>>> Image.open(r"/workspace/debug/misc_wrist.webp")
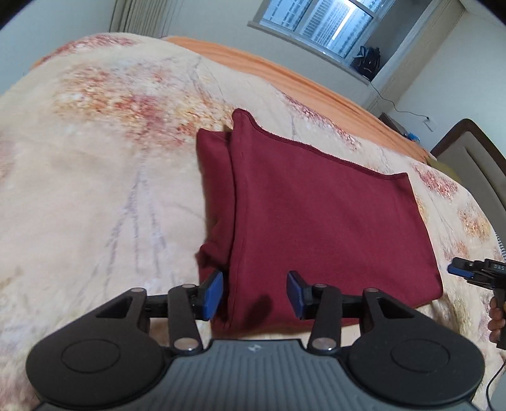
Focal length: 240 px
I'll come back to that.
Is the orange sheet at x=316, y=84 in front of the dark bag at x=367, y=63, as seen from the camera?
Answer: Yes.
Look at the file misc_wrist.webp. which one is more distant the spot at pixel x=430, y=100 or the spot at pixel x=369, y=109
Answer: The spot at pixel x=369, y=109.
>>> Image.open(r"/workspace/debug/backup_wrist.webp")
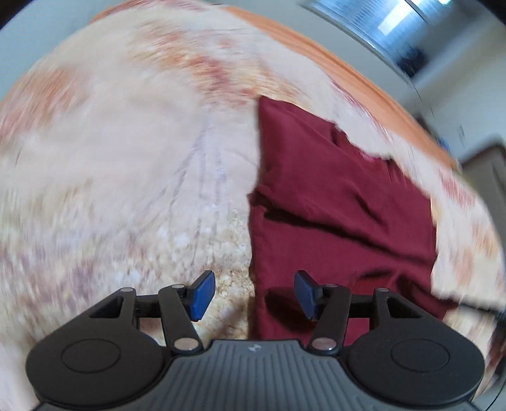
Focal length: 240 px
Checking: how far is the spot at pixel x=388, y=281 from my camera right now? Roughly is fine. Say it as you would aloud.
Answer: Thirty centimetres.
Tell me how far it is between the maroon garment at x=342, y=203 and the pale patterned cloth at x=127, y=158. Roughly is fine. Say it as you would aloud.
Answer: Twenty-six centimetres.
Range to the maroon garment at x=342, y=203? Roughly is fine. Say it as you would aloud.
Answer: Thirty centimetres.
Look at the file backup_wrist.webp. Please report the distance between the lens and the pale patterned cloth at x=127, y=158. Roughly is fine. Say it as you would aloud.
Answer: Nineteen centimetres.
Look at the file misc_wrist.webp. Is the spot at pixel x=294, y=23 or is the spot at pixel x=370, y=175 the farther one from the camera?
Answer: The spot at pixel x=294, y=23.
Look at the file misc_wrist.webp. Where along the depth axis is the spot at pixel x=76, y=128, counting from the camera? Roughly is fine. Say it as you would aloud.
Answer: Eighteen centimetres.
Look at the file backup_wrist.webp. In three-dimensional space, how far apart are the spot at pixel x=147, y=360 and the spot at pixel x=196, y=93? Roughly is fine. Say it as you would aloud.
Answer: Twenty-eight centimetres.
